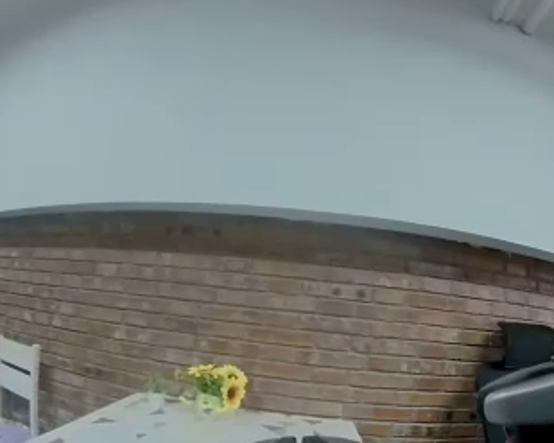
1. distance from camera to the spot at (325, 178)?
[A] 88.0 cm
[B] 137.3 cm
[A]
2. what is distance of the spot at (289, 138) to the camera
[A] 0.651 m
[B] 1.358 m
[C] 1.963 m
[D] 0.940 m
[D]
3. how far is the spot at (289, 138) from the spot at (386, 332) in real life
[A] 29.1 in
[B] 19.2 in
[A]
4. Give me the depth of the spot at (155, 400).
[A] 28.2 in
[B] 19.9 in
[A]
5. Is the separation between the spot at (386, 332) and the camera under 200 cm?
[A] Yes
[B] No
[A]
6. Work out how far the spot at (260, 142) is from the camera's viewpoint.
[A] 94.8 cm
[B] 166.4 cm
[A]
